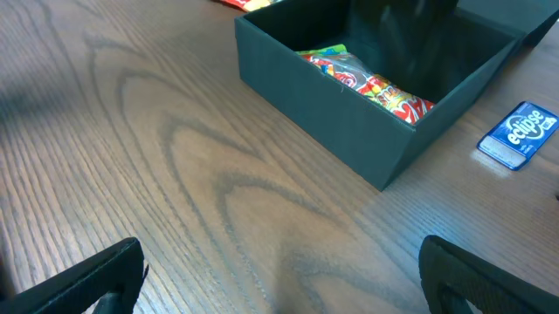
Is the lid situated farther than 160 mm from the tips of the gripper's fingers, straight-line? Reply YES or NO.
YES
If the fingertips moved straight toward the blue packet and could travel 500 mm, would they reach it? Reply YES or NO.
YES
